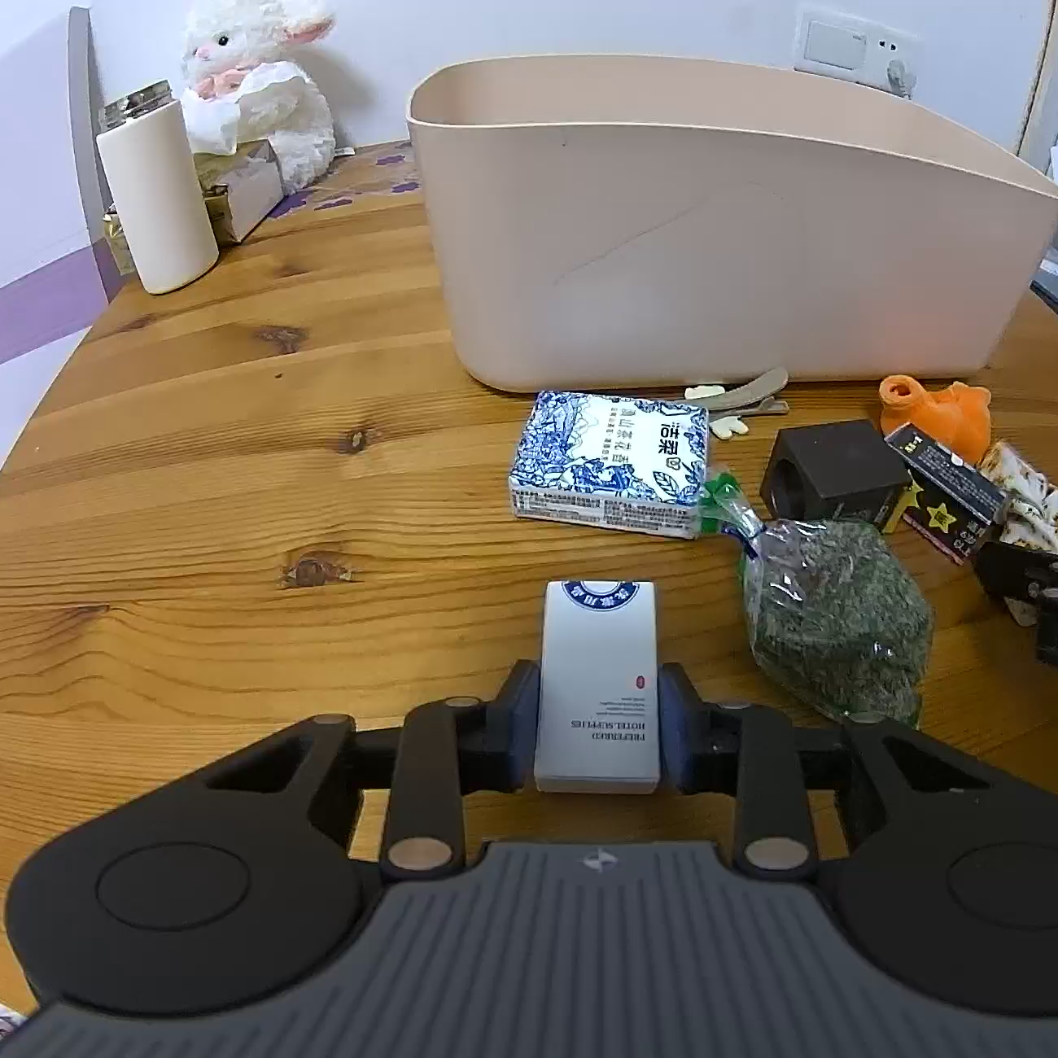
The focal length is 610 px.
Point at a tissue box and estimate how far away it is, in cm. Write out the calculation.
Location: (596, 461)
Edges: (518, 448), (705, 473)
Size in pixels = √((705 − 518)² + (473 − 448)²) = 189 px
True size ≈ 6.3 cm
Distance from the camera = focal length × true size / size in pixels = 610 × 6.3 / 189 = 20.3 cm
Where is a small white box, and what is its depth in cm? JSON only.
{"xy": [596, 740], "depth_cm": 13.7}
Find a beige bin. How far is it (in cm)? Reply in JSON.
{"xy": [632, 218], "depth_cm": 18.2}
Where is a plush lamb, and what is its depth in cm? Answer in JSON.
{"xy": [243, 89], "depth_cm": 34.4}
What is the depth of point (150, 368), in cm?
27.5
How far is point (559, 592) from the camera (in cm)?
16.3
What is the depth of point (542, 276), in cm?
19.9
